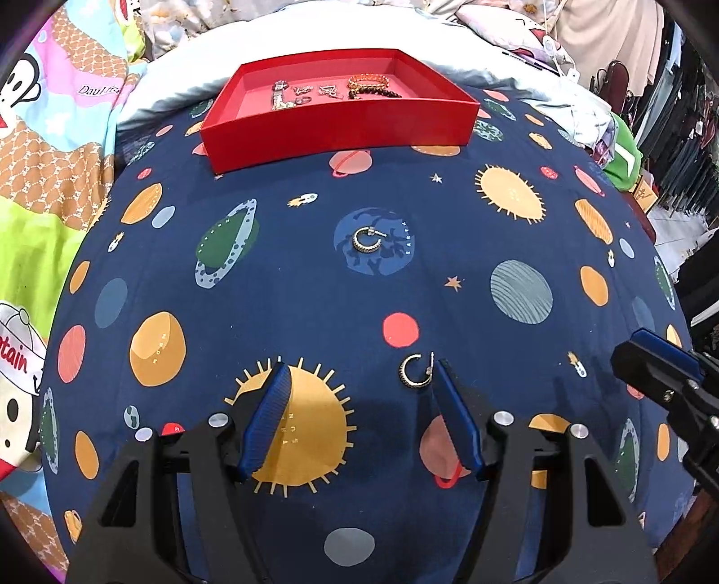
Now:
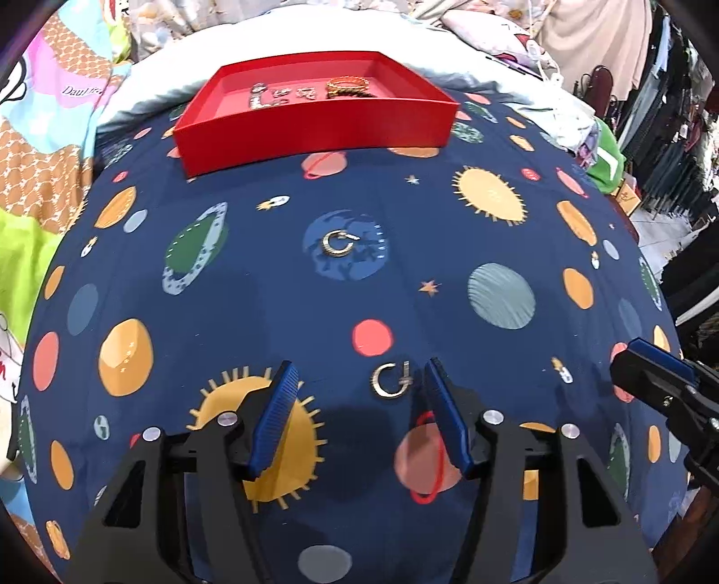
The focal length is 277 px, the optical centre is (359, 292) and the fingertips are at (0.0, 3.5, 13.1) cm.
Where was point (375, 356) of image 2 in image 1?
[403, 347]
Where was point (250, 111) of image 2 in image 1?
[275, 110]
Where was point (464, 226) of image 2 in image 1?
[486, 224]
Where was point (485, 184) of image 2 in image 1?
[506, 183]
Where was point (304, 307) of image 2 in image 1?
[335, 301]
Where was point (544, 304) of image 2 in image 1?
[561, 301]
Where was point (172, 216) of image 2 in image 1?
[201, 212]
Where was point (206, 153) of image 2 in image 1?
[232, 151]
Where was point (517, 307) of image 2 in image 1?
[536, 303]
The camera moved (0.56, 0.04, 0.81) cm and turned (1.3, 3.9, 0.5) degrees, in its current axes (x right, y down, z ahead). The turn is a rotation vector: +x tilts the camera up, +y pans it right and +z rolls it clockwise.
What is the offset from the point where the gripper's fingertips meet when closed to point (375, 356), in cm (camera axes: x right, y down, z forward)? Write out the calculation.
In image 1: (403, 347)
Lens distortion: small
With the camera's turn undone = (403, 347) rotated by (-1.3, -3.9, -0.5) degrees = (385, 353)
Parallax in x = 385 − 375 = 10 px
Pixels from centre = 385 − 359 = 26 px
Depth = (focal length × move right − pixels from centre × move ahead) ÷ parallax = (277 × 0.56 − 26 × 0.81) ÷ 10 = (155.12 − 21.06) ÷ 10 = 134.06 ÷ 10 = 13.4 cm
Right of the camera = (x − centre x) × depth ÷ focal length = (375 − 359) × 13.4 ÷ 277 = 0.8 cm
Down from the camera = (y − centre y) × depth ÷ focal length = (356 − 292) × 13.4 ÷ 277 = 3.1 cm
Offset = (right, down, depth) − fingertips = (0.8, 3.1, 13.4) − (0.0, 3.5, 13.1) = (0.8, -0.4, 0.3) cm
Would the fingertips close on that exact spot? yes
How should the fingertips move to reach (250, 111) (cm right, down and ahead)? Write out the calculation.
In image 1: (275, 110)
Lens distortion: too large to triangulate
Depth by eye ≈ 15.8 cm
Right of the camera ≈ -8.0 cm
Down from the camera ≈ -13.1 cm
Offset = (right, down, depth) − fingertips = (-8.0, -13.1, 15.8) − (0.0, 3.5, 13.1) = (-8.0, -16.6, 2.7) cm
Would the fingertips close on that exact spot? no
